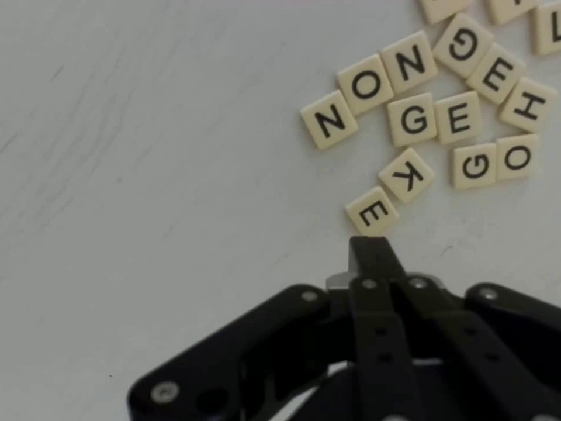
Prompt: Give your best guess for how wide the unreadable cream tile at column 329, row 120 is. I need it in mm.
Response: That'd be about 19 mm.

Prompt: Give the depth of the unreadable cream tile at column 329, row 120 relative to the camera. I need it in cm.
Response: Close to 17.9 cm.

